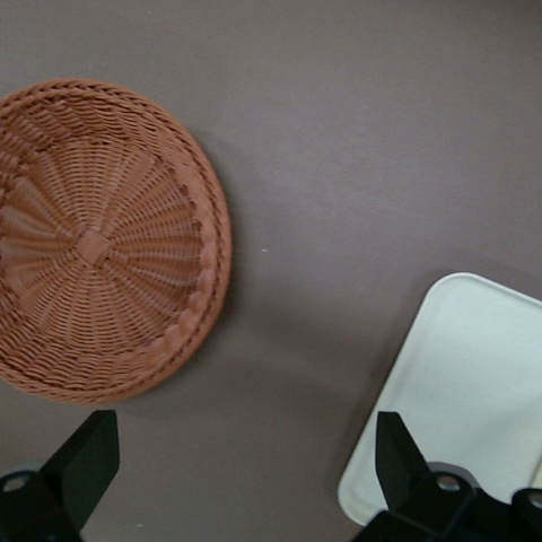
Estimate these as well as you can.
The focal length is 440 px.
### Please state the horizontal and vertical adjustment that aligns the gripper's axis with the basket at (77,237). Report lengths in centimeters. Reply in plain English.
In the tool frame, pointing the fingers straight at the basket at (77,237) calls for a shift of 19.1 cm to the left and 4.5 cm up.

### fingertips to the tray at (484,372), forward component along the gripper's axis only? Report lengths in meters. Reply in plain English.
Measured along the approach axis, the fingertips are short of the tray at (484,372) by 0.232 m.

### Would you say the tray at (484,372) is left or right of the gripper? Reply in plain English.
To bring the tool in line with the tray at (484,372), nudge it right.

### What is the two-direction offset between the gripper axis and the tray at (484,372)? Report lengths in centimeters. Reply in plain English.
The in-plane displacement from the gripper axis to the tray at (484,372) amounts to 20.1 cm to the right and 7.6 cm down.

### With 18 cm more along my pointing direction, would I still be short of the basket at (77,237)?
yes

